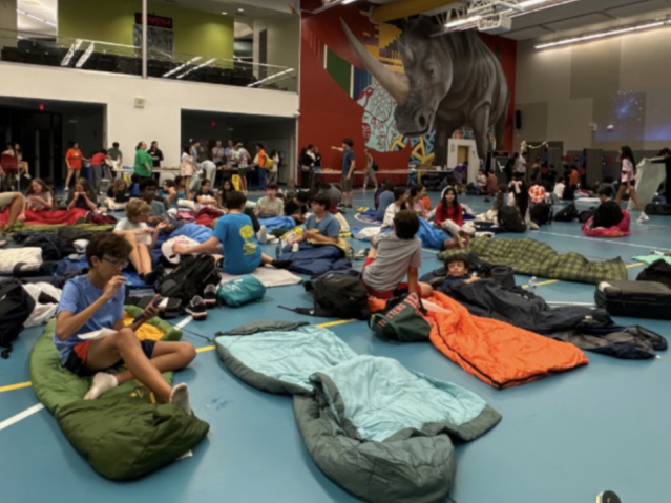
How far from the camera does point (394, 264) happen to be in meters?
4.95

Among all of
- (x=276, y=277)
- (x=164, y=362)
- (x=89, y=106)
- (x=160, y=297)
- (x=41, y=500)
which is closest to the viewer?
(x=41, y=500)

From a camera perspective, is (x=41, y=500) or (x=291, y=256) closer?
(x=41, y=500)

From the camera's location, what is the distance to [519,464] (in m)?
2.73

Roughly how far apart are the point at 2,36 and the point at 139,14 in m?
5.74

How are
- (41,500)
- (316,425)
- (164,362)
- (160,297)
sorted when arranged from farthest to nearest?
(160,297) > (164,362) > (316,425) > (41,500)

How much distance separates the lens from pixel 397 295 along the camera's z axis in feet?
16.4

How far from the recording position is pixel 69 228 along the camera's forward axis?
7.66 meters

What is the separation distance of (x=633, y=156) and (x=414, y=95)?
31.7ft

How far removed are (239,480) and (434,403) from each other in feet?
4.03

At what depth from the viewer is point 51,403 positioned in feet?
10.1

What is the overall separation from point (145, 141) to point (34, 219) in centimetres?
808

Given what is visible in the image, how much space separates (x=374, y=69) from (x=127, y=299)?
17.7 meters

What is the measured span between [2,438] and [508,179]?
18060mm

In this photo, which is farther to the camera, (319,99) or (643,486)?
(319,99)

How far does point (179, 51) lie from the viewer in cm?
1955

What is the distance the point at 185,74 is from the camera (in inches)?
673

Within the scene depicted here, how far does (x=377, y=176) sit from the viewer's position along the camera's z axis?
21.5 meters

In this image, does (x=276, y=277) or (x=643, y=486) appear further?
(x=276, y=277)

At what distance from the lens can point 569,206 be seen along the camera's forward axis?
12570mm

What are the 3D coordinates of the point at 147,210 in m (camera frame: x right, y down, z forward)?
(-2.28, -0.52, 6.27)

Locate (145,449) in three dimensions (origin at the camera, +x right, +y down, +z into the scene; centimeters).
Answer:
(-88, 91, 253)

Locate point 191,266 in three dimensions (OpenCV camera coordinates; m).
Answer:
(-1.46, 0.12, 5.31)
